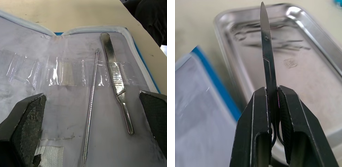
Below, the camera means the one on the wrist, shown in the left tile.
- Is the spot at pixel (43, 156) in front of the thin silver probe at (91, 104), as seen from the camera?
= yes
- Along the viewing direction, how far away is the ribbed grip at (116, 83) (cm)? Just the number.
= 11.3
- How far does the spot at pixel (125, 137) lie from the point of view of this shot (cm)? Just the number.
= 8.4
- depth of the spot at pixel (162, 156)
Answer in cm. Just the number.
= 7.6
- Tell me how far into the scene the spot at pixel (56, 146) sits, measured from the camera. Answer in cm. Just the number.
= 7.9
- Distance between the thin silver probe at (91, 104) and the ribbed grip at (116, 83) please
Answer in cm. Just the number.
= 2.9
